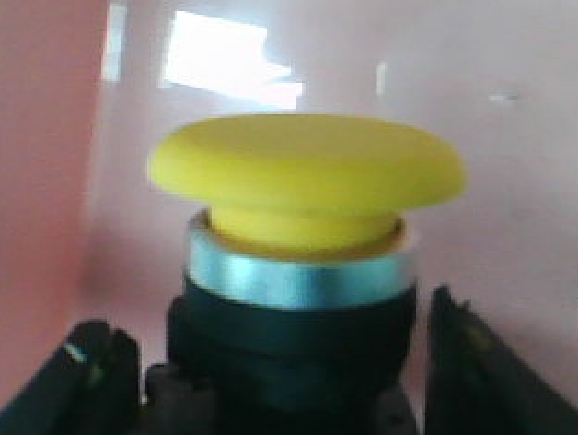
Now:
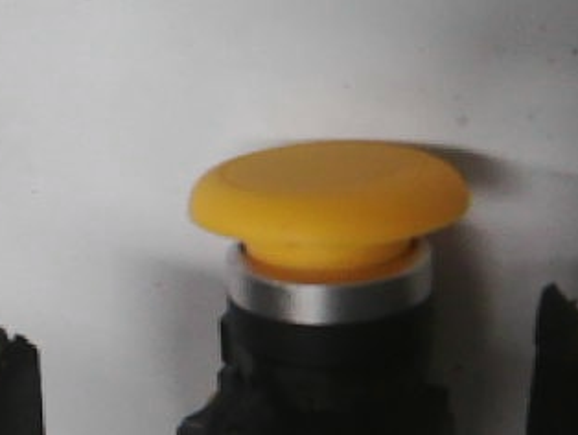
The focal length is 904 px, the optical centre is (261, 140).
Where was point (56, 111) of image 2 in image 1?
out of view
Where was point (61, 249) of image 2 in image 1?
out of view
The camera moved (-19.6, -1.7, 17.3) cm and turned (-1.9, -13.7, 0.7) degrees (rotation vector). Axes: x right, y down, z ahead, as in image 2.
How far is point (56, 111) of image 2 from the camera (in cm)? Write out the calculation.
Same point in image 1: out of view, so can't triangulate
Estimated depth ≈ 15.6 cm
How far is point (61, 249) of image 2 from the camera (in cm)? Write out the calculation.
Same point in image 1: out of view, so can't triangulate
Estimated depth ≈ 16.0 cm
